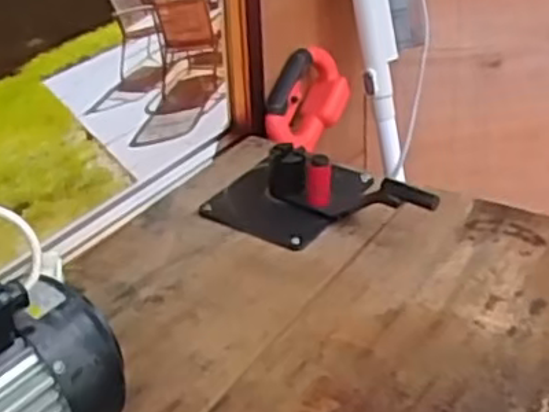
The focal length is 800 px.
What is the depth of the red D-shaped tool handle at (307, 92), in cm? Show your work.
Edges: (326, 50), (278, 144)
True size ≈ 17.1 cm
Apparent size = √((326 − 278)² + (144 − 50)²) = 106 px
Distance = focal length × true size / apparent size = 800 × 17.1 / 106 = 129.1 cm
